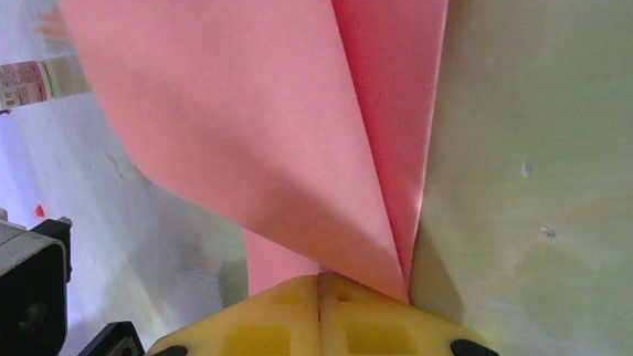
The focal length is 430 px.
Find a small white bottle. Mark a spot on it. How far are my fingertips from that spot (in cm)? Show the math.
Where the fingertips would meet: pixel (319, 296), depth ≈ 9.3 cm
Small white bottle: pixel (4, 87), depth ≈ 27.0 cm
Ahead = object depth − fingertip depth = 27.0 − 9.3 = 17.7 cm
Right of the fingertips ≈ -19.6 cm
Down from the fingertips ≈ -6.2 cm
Total distance = √(ahead² + right² + down²) = √(17.7² + (-19.6)² + (-6.2)²) = 27.1 cm
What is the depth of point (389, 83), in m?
0.066
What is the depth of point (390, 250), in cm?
7.4
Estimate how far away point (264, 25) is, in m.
0.070
